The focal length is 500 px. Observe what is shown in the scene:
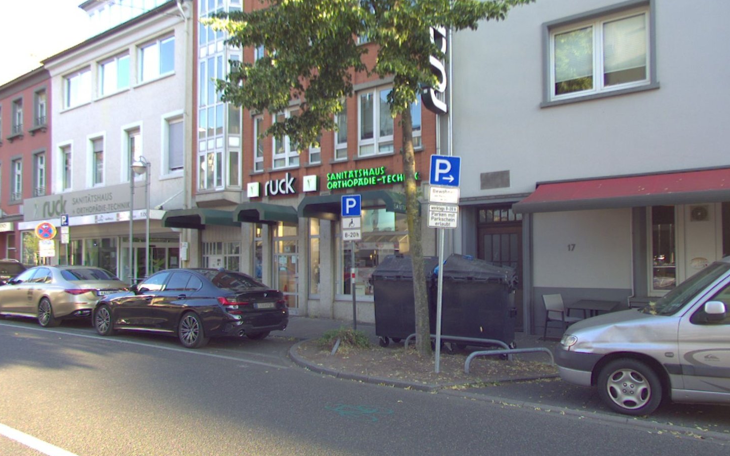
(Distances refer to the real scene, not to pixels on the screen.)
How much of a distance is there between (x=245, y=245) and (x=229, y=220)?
2.73 feet

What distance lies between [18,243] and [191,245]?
12.7 meters

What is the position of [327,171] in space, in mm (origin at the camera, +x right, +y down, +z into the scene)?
(-984, -1442, 13069)

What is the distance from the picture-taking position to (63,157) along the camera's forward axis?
70.5 feet

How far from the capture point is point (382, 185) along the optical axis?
39.8ft

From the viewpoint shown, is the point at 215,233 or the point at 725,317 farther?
the point at 215,233

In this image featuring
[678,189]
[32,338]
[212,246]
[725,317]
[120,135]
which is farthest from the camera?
[120,135]

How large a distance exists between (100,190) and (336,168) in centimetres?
925

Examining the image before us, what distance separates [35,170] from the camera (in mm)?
22644

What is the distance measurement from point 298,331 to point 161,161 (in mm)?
9378

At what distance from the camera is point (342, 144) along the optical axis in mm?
12969

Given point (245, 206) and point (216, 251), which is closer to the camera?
point (245, 206)

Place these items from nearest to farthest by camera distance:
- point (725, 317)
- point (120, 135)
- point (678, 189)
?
1. point (725, 317)
2. point (678, 189)
3. point (120, 135)

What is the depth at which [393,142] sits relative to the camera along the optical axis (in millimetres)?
11963

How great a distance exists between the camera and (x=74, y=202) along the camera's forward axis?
17.9m

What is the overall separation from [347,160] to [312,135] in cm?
505

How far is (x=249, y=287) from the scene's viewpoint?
30.0ft

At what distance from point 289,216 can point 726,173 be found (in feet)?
30.9

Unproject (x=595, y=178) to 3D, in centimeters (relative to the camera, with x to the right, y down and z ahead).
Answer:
(432, -90, 931)

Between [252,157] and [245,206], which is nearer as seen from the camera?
[245,206]

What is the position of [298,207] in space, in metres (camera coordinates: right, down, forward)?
(-1.80, -0.53, 13.54)

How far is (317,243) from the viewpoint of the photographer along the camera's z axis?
13776 mm

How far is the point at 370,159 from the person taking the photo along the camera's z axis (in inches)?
487
